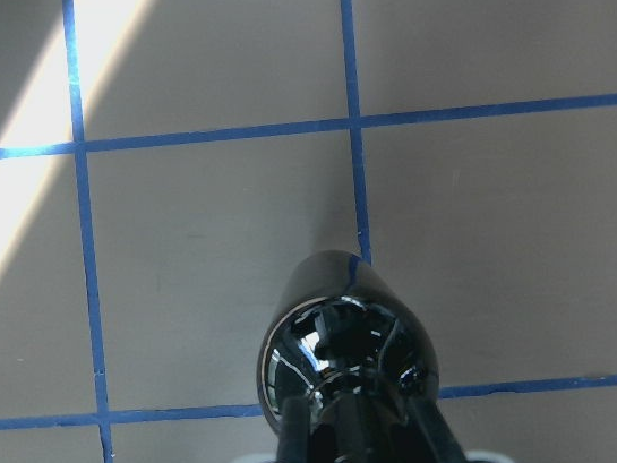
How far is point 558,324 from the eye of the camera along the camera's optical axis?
0.444m

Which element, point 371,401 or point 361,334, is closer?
point 371,401

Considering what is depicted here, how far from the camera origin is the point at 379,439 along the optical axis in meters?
0.133

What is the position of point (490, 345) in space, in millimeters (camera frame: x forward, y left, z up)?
(447, -157, -99)

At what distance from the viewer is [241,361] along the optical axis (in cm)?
45.8

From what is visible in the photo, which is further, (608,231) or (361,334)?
(608,231)

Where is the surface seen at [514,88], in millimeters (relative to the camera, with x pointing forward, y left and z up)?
(443, -175, 121)

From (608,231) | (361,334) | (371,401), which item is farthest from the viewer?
(608,231)

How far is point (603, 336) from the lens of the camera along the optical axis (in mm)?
442

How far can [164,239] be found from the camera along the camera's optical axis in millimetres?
460

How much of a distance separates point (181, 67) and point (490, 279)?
32.3 centimetres

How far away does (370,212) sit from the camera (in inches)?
17.74

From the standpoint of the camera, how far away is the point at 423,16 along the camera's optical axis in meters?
0.446

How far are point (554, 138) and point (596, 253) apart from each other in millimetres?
104

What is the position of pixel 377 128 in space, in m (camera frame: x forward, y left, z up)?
(0.449, -0.059, 0.088)

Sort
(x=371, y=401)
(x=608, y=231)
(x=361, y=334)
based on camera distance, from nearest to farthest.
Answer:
(x=371, y=401)
(x=361, y=334)
(x=608, y=231)

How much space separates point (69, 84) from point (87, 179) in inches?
3.31

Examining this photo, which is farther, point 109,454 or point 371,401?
point 109,454

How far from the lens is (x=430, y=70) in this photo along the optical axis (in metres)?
0.446

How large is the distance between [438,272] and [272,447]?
21.2cm

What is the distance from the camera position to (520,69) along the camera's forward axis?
17.42 inches

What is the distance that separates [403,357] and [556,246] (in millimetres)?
308

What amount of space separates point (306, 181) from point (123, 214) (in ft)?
0.530
